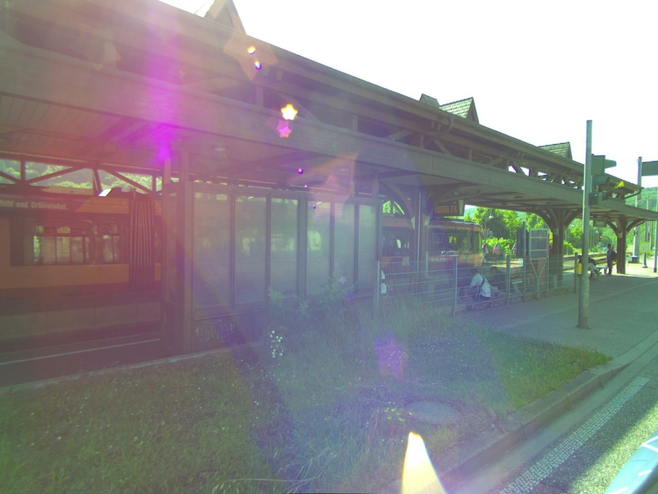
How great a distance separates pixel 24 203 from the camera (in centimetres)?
1142

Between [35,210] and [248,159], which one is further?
[35,210]

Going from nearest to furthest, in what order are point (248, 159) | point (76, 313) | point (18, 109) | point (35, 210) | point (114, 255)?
point (18, 109), point (248, 159), point (76, 313), point (35, 210), point (114, 255)

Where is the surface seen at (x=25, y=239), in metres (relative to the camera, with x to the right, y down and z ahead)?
(-8.32, -0.19, 11.16)

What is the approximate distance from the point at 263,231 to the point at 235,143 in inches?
50.5

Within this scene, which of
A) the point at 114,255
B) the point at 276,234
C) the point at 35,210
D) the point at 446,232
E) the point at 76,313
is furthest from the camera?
the point at 446,232

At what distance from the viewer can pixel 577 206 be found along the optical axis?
55.1 ft

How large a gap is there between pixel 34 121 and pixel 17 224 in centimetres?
819

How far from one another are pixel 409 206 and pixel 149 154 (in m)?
6.31

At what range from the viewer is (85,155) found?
684 centimetres

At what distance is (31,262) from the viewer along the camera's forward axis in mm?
11500

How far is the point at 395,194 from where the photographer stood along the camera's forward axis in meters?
10.3

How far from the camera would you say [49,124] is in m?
5.03

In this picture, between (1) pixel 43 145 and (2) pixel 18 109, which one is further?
(1) pixel 43 145

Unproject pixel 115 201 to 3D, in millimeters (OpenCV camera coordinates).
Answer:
(-6762, -1377, 12900)

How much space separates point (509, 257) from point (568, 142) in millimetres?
15028

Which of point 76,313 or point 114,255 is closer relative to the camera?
point 76,313

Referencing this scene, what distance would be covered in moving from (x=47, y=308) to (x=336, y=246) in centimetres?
754

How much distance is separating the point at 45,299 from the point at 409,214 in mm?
9909

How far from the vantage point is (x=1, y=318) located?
9.04 m

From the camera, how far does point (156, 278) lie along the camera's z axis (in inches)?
540

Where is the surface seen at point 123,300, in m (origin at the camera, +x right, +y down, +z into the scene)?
(-5.60, 1.40, 11.11)

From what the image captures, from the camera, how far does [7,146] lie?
20.2ft
